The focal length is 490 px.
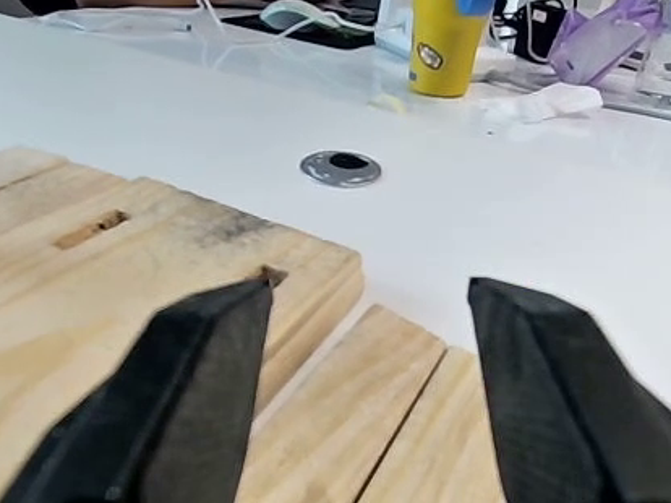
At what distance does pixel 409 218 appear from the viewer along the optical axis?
1.003ft

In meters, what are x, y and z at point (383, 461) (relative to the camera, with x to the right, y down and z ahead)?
(0.014, 0.061, 0.140)

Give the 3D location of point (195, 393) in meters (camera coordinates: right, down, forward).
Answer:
(-0.019, 0.019, 0.065)

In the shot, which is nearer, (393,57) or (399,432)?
(399,432)

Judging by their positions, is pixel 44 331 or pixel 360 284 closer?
pixel 44 331

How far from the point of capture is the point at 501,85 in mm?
605

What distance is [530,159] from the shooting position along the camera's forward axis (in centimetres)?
40.4

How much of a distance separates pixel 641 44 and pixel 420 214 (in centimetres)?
43.1

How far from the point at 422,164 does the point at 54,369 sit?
0.952ft

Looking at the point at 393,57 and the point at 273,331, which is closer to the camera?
the point at 273,331

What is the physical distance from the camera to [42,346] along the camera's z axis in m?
0.161

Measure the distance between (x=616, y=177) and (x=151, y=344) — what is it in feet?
1.324

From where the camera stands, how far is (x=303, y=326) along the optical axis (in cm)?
18.8

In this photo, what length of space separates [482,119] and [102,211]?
0.374m

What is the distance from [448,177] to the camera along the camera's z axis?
360 millimetres

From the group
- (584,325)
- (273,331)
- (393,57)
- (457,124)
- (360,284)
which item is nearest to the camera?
(584,325)

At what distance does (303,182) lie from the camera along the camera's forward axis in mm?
338

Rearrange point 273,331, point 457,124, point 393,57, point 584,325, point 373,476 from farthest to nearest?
point 393,57, point 457,124, point 273,331, point 373,476, point 584,325

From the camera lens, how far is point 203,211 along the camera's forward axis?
242mm

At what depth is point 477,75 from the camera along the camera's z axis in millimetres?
609

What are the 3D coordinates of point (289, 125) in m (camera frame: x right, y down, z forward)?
(-0.039, -0.107, 0.429)

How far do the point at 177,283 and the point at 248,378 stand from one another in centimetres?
11.4

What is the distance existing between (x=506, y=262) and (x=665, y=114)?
1.311 ft
